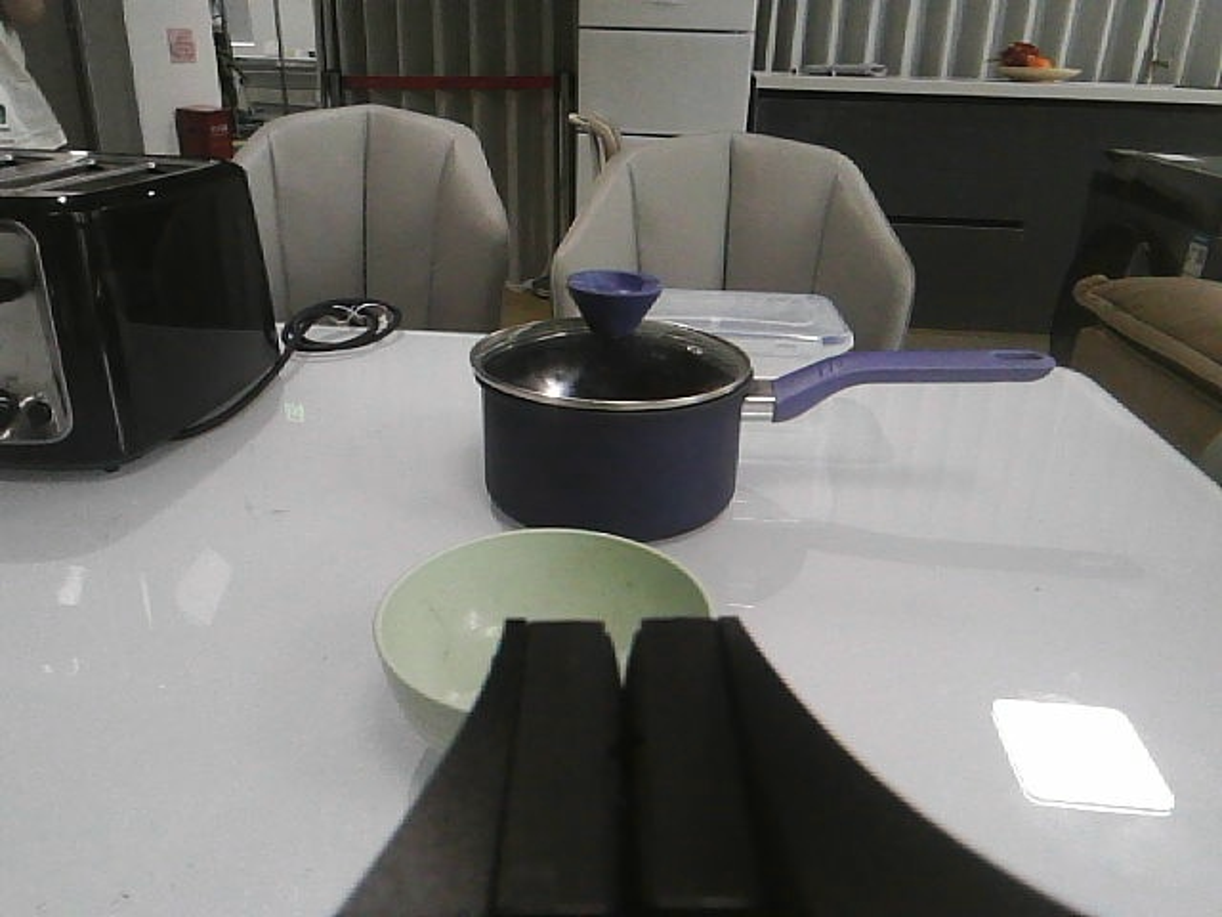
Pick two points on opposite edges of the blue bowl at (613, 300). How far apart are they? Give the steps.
Actual span: about 4.6 cm
Edge pixels: (575, 303), (653, 303)
Span in the image = 653 - 575 = 78 px
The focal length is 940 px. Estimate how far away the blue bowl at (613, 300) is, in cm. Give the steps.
Depth = focal length * actual span / span in the image = 940 * 4.6 / 78 = 55.4 cm
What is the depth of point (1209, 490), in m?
0.647
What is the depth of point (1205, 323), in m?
1.333
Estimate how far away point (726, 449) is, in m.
0.561
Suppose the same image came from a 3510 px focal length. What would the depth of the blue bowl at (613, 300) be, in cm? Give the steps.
Depth = focal length * actual span / span in the image = 3510 * 4.6 / 78 = 207.0 cm
